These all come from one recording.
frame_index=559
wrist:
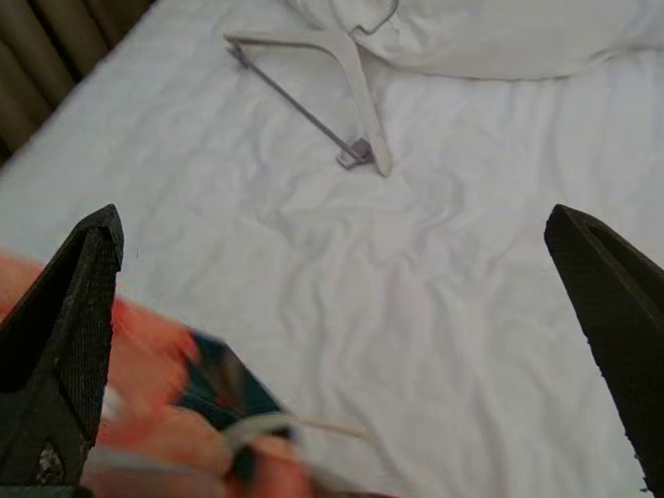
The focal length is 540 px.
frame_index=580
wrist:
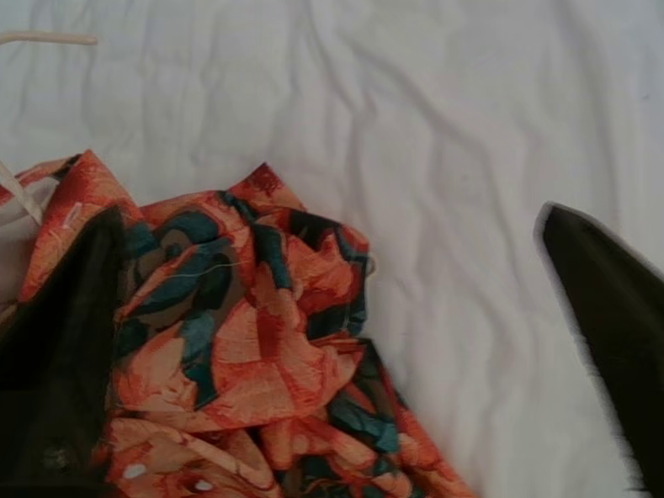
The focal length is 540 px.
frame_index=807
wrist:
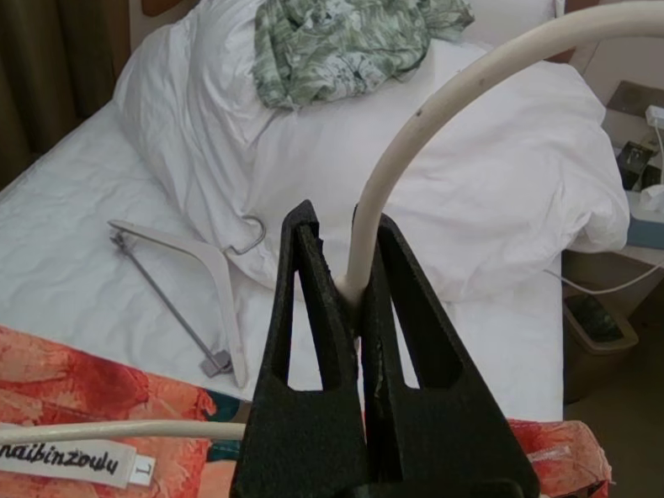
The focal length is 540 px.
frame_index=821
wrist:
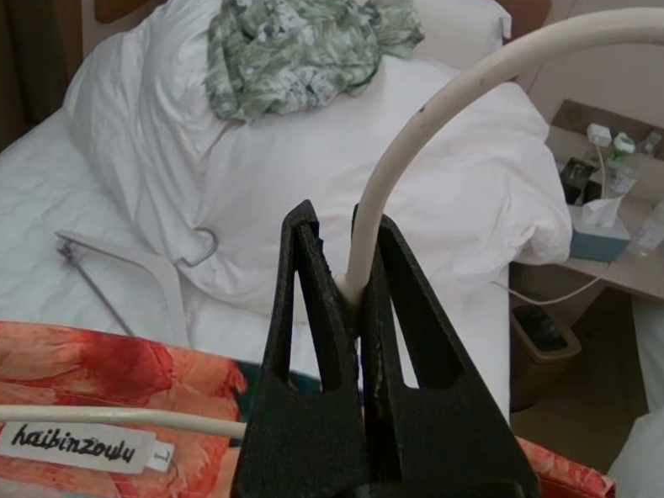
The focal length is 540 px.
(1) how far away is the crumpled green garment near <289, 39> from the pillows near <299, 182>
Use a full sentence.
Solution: The pillows near <299, 182> and the crumpled green garment near <289, 39> are 256 mm apart.
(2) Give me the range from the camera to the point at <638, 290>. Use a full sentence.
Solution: The point at <638, 290> lies at roughly 1469 mm from the camera.
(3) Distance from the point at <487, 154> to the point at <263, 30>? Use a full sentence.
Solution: Measured in 3D, the distance from the point at <263, 30> to the point at <487, 154> is 497 mm.
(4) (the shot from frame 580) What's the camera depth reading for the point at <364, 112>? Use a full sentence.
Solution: The point at <364, 112> appears at a camera distance of 406 mm.
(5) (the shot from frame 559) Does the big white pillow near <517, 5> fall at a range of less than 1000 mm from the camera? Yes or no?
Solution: yes
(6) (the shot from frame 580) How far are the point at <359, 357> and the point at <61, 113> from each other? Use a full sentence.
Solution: Between the point at <359, 357> and the point at <61, 113>, the distance is 338 mm.
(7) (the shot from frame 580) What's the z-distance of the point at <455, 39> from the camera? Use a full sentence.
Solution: The point at <455, 39> appears at a camera distance of 385 mm.
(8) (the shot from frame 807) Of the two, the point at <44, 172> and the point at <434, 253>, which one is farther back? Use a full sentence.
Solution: Checking the point at <44, 172> against the point at <434, 253>, the farther from the camera turns out to be the point at <44, 172>.
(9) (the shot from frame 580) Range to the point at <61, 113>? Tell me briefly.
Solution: The point at <61, 113> is at a depth of 470 mm.
